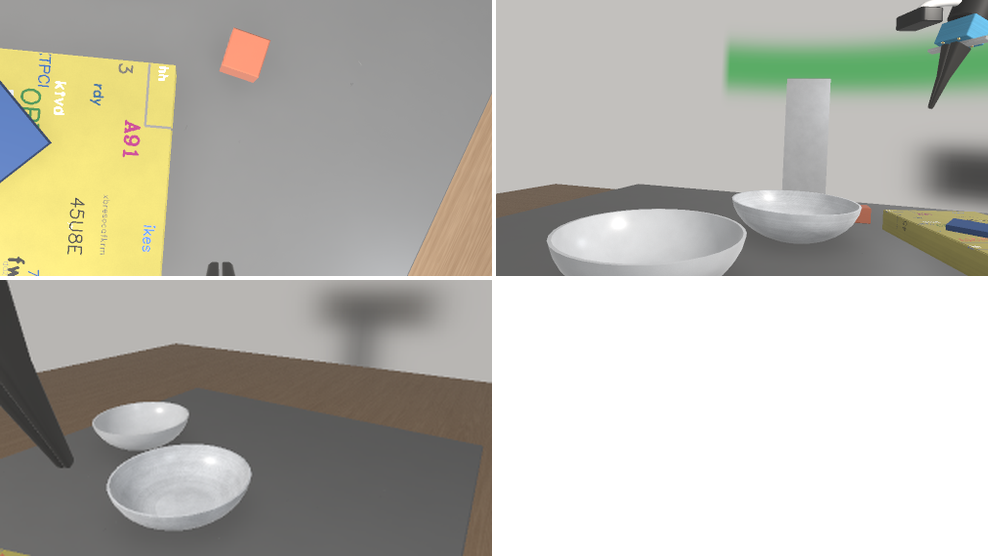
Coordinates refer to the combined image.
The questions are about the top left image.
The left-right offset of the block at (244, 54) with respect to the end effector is nineteen millimetres to the right.
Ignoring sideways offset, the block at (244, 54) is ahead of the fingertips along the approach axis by two hundred six millimetres.
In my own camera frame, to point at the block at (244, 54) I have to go up.
